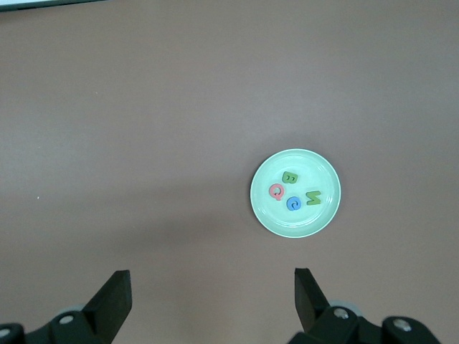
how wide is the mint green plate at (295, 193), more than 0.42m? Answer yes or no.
no
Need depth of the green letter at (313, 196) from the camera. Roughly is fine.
0.62m
